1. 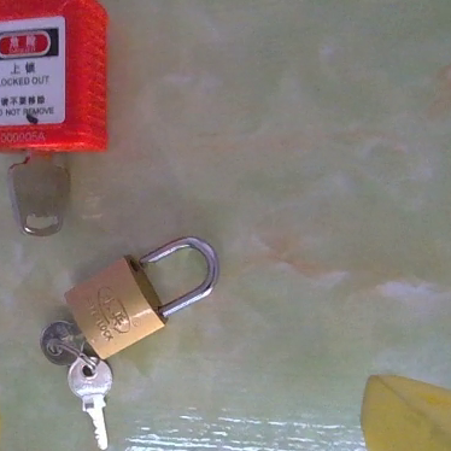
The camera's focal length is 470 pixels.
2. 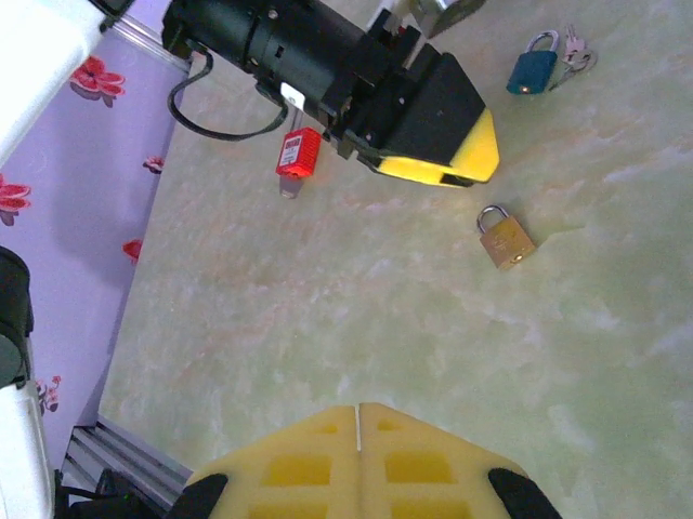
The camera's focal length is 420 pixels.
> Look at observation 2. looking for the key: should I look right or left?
right
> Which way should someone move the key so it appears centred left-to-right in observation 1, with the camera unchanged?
right
